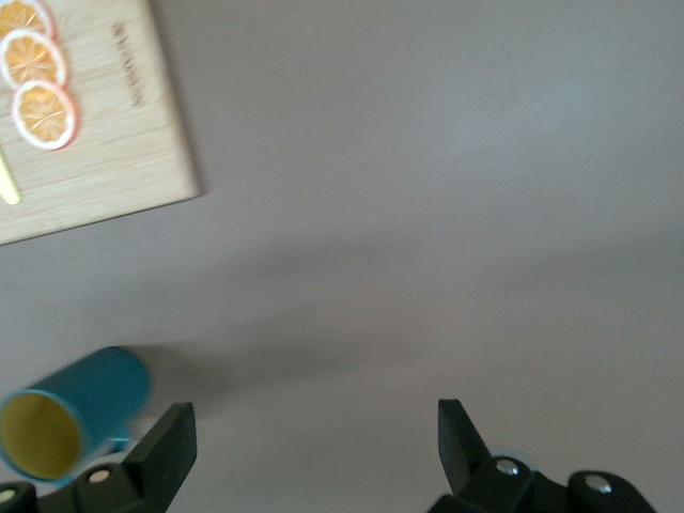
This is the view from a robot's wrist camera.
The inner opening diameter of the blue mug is 7.7 cm.
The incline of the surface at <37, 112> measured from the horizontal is 6 deg.
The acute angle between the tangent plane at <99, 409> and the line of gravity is 6 deg.
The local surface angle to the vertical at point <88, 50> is 88 deg.
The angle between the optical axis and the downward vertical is 11 deg.
